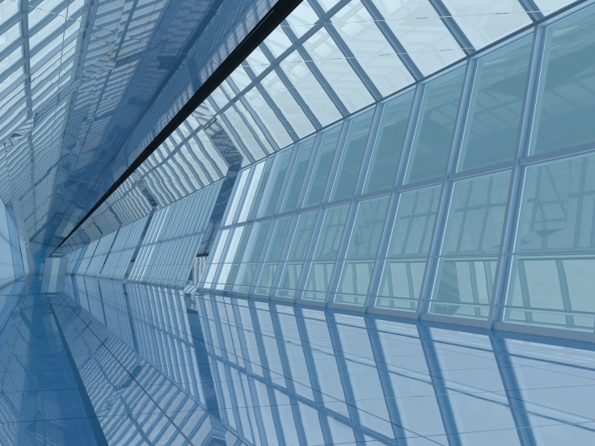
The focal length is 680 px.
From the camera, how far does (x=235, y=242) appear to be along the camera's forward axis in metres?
23.6

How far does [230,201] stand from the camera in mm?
23605

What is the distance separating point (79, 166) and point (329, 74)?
13.5 meters

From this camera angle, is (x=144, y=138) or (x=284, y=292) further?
(x=284, y=292)

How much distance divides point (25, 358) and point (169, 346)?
4.73ft

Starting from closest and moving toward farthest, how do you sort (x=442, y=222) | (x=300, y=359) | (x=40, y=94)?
(x=300, y=359) < (x=442, y=222) < (x=40, y=94)

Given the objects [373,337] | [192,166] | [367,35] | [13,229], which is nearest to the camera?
[373,337]

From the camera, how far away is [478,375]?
18.0ft

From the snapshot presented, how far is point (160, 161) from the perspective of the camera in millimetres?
20633

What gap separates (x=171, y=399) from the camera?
4.50 metres

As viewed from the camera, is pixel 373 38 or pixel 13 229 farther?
pixel 13 229

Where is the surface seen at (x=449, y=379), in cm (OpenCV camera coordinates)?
(107, 104, 529)

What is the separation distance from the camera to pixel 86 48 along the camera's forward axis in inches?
418

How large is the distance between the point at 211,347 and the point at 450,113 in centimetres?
3639

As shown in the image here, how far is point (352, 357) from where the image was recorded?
6.58 metres

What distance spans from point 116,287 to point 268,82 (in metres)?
22.1

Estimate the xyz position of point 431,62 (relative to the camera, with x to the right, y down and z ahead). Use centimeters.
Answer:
(246, -284, 1231)

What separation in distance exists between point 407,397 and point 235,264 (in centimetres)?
3668

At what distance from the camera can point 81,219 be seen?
147 feet

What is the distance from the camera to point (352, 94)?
14.4m

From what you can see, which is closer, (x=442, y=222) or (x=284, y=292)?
(x=442, y=222)

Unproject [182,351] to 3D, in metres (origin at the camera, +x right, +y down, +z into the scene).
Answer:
(-1.05, 1.11, 7.06)

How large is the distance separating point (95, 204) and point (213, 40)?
27887 mm
